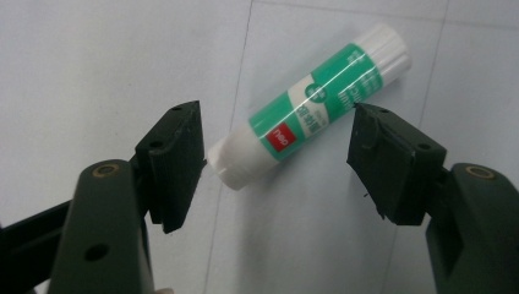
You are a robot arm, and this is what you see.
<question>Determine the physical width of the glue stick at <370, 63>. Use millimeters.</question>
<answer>23 mm.</answer>
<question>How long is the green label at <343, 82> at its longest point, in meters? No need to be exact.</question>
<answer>0.06 m.</answer>
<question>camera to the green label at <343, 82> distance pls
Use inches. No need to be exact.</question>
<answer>4 in.</answer>
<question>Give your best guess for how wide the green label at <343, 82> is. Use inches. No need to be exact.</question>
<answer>1 in.</answer>
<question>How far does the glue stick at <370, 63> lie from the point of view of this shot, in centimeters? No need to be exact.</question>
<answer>11 cm.</answer>
